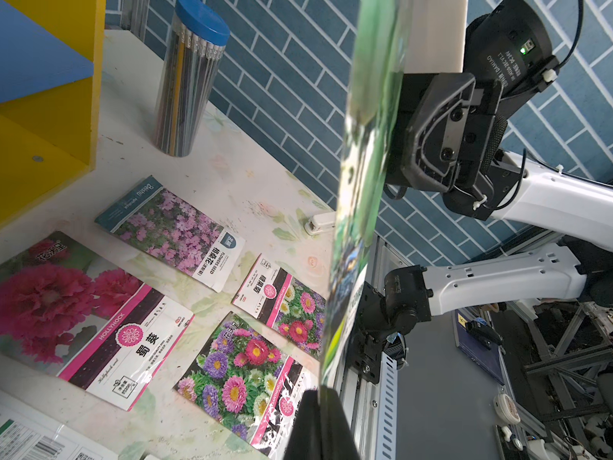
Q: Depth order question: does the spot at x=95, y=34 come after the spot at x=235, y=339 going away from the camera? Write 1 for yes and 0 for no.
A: 0
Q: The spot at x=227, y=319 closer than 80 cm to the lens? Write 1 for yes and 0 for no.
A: 1
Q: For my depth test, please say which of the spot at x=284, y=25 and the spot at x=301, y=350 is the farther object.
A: the spot at x=284, y=25
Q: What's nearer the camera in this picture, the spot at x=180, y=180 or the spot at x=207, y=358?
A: the spot at x=207, y=358
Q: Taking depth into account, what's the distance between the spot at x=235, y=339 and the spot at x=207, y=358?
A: 4.0 cm
